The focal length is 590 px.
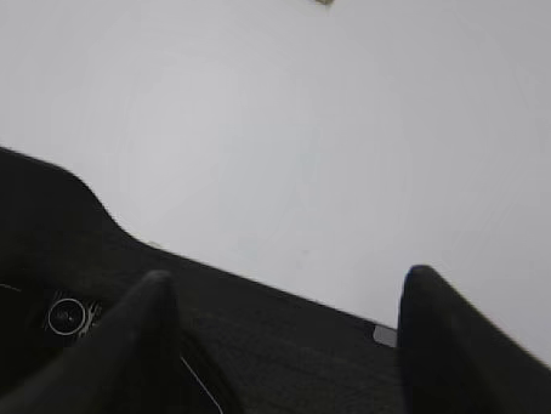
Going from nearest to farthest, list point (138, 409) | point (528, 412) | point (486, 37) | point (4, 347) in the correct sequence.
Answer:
point (528, 412) → point (138, 409) → point (486, 37) → point (4, 347)

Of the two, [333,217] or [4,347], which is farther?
[4,347]

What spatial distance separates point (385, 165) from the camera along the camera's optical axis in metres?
0.320

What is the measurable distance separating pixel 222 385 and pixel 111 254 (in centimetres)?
28.4

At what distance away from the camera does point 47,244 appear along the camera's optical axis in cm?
101.8

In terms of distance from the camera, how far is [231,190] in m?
0.318

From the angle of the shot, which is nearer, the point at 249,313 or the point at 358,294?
the point at 358,294

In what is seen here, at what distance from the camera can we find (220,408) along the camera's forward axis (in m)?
0.905

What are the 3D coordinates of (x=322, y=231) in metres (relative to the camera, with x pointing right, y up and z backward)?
(0.025, -0.013, -0.314)

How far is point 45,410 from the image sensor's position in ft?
0.242

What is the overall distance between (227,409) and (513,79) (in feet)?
2.435

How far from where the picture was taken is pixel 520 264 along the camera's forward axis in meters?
0.309

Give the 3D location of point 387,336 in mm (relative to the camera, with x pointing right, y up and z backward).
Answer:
(187, -216, -991)

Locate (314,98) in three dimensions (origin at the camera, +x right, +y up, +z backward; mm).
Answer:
(22, 60, -327)

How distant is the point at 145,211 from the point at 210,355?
741 mm

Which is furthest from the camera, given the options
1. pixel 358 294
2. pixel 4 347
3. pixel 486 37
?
pixel 4 347

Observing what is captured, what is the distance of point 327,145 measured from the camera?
0.322 m

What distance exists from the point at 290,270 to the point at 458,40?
6.33 inches

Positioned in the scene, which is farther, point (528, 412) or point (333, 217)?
point (333, 217)

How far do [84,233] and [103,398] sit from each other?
38.97 inches

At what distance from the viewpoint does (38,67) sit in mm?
332

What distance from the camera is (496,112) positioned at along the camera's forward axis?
0.325 m

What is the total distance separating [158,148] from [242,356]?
29.31 inches
